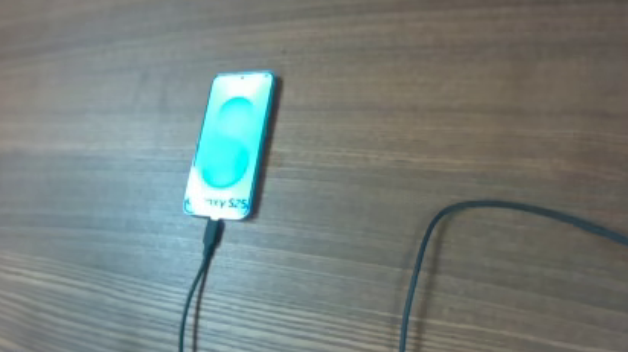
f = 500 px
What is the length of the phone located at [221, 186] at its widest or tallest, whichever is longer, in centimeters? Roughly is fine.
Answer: 15 cm
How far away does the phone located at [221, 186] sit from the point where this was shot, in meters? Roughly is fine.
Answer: 0.46 m
